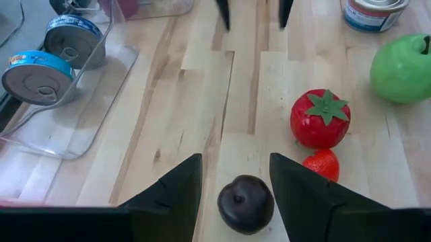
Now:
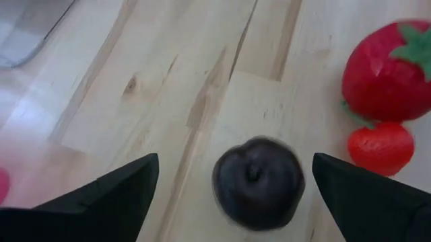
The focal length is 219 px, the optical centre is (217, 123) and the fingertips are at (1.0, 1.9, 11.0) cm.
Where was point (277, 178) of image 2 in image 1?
[253, 198]
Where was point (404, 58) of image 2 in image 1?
[313, 114]
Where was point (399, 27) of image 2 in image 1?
[308, 95]
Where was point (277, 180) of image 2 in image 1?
[253, 200]
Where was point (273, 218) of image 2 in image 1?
[255, 222]
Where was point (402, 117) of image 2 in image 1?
[327, 146]
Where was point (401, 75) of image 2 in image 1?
[315, 123]
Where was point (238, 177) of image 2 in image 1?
[231, 202]
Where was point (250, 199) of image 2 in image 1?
[239, 214]
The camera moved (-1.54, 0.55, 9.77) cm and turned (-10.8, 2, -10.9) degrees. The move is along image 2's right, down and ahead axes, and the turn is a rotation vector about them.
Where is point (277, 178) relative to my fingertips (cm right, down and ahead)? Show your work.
In image 1: (253, 198)
Lens distortion: small
With the camera's turn undone = (253, 198) rotated by (10.8, -2, 10.9) degrees = (233, 159)
Parallax in x = 233 − 277 = -44 px
Pixels from centre = 233 − 217 = 16 px
Depth = (focal length × move right − pixels from centre × move ahead) / parallax = (219 × (-1.54) − 16 × 9.77) / (-44) = (-337.26 − 156.32) / (-44) = -493.58 / (-44) = 11.2 cm
Right of the camera = (x − centre x) × depth / focal length = (277 − 217) × 11.2 / 219 = 3.1 cm
Down from the camera = (y − centre y) × depth / focal length = (178 − 123) × 11.2 / 219 = 2.8 cm
From the fingertips = (right, down, depth) − fingertips = (3.1, 2.8, 11.2) − (1.0, 1.9, 11.0) = (2.1, 0.9, 0.2) cm
Between the fingers? maybe
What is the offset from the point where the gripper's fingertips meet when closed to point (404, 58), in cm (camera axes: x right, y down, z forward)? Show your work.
In image 1: (313, 114)
Lens distortion: small
With the camera's turn undone = (313, 114) rotated by (10.8, -2, 10.9) degrees = (310, 90)
Parallax in x = 310 − 404 = -94 px
Pixels from centre = 310 − 217 = 93 px
Depth = (focal length × move right − pixels from centre × move ahead) / parallax = (219 × (-1.54) − 93 × 9.77) / (-94) = (-337.26 − 908.61) / (-94) = -1245.87 / (-94) = 13.3 cm
Right of the camera ≈ 11.5 cm
Down from the camera ≈ -4.0 cm
From the fingertips = (right, down, depth) − fingertips = (11.5, -4.0, 13.3) − (1.0, 1.9, 11.0) = (10.5, -5.9, 2.3) cm
Between the fingers? no
